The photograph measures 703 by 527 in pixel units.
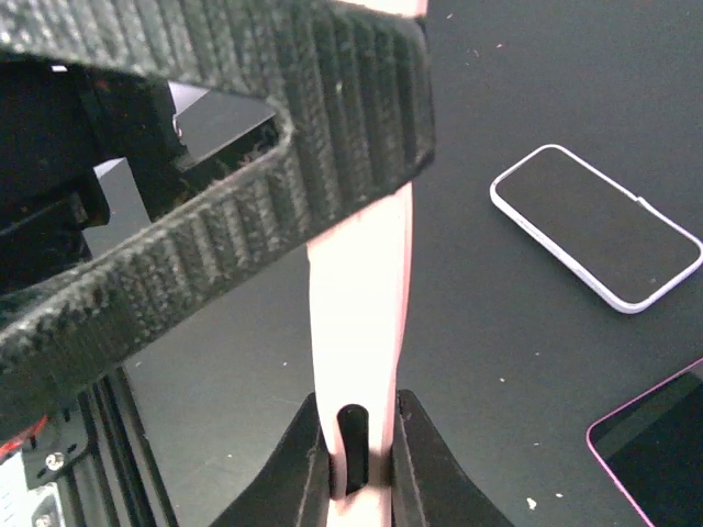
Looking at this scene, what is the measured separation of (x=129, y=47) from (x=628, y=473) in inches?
12.99

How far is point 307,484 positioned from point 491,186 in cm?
35.5

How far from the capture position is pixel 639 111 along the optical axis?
0.372 m

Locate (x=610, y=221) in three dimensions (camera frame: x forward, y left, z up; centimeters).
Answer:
(33.5, -20.7, 3.4)

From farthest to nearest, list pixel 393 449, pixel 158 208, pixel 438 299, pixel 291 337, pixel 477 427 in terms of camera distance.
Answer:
pixel 291 337 > pixel 438 299 > pixel 477 427 > pixel 158 208 > pixel 393 449

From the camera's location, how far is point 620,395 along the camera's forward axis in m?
0.285

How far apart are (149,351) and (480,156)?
37.5 cm

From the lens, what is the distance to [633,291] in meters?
0.304

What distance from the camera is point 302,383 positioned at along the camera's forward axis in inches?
14.24

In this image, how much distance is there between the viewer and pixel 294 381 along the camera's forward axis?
36.5 cm

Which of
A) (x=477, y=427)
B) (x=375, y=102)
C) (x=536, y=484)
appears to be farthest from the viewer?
(x=477, y=427)

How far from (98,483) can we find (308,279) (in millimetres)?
261

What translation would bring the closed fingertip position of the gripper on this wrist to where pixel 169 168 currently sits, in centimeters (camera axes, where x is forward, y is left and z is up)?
(3.3, 5.6, 6.2)

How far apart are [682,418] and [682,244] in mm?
123

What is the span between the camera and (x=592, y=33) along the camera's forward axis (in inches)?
16.80

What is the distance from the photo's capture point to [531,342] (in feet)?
1.044

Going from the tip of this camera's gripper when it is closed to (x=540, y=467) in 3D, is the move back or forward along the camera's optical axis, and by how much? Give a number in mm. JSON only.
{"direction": "forward", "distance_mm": 186}

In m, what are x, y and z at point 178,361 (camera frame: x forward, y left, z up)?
(0.412, 0.162, -0.093)

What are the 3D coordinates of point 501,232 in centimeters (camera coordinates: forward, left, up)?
(36.4, -13.1, 2.8)

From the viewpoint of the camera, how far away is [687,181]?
333 mm

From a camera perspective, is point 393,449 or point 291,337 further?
point 291,337

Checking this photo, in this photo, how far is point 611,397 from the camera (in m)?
0.286

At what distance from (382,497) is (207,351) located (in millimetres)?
362

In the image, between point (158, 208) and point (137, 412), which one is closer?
point (158, 208)

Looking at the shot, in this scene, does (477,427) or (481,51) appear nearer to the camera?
(477,427)

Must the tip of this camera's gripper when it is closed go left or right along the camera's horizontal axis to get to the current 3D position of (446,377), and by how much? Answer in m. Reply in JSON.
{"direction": "right", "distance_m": 0.073}

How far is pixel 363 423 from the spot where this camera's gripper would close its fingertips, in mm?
28
